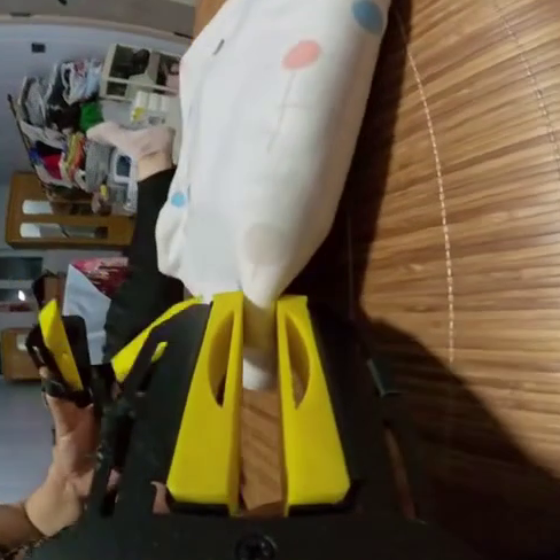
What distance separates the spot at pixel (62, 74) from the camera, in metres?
2.130 metres
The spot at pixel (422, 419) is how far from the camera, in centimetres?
16.2 centimetres
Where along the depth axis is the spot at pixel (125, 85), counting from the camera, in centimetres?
224.8 centimetres
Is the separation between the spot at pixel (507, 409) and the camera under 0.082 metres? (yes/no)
no
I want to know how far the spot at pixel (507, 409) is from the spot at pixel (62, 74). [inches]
135.1 inches
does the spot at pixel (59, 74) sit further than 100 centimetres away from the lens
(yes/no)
yes
